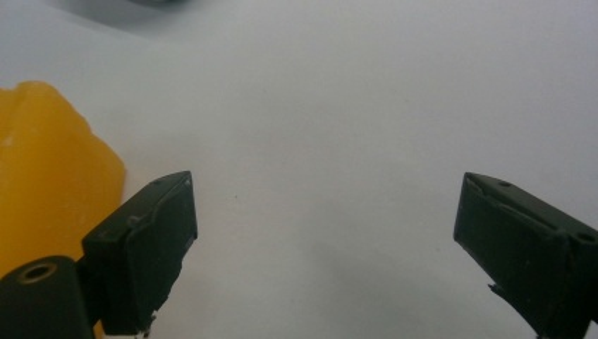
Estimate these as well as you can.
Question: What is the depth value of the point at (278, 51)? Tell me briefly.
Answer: The distance from the camera to the point at (278, 51) is 22.2 centimetres.

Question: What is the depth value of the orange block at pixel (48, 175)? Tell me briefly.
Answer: The distance from the camera to the orange block at pixel (48, 175) is 10.9 centimetres.

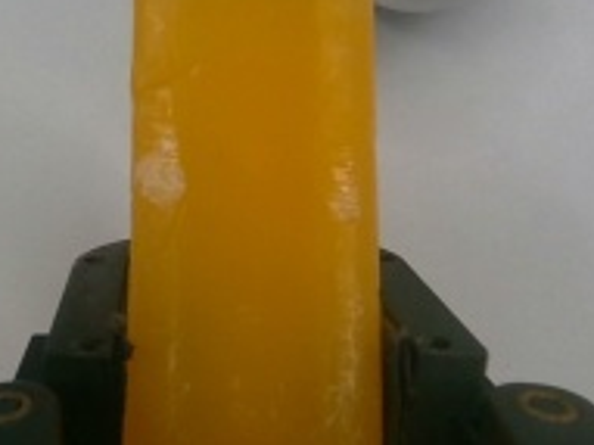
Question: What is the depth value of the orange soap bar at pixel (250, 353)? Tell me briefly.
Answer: The distance from the camera to the orange soap bar at pixel (250, 353) is 7.8 centimetres.

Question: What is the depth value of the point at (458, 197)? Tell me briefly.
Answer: The distance from the camera to the point at (458, 197) is 23.4 centimetres.

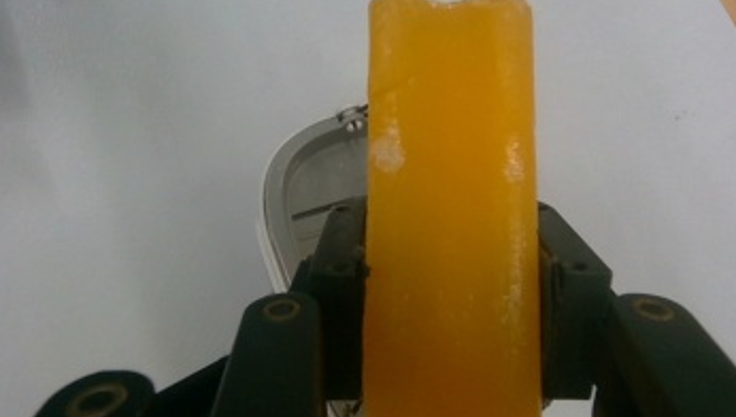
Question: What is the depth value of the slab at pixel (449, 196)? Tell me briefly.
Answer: The distance from the camera to the slab at pixel (449, 196) is 7.8 centimetres.

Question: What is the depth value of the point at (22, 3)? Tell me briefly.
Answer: The distance from the camera to the point at (22, 3) is 24.6 centimetres.

